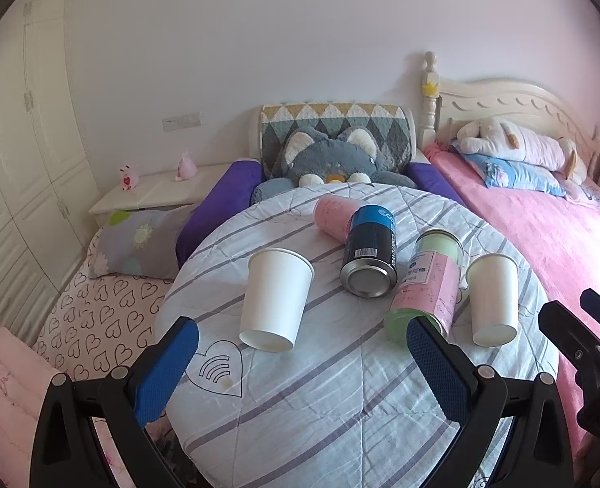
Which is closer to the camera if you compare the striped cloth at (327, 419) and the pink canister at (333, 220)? the striped cloth
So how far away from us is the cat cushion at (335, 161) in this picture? around 91.7 centimeters
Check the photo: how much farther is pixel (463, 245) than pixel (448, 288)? around 12.7 centimeters
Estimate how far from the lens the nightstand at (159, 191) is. around 116.2 centimeters
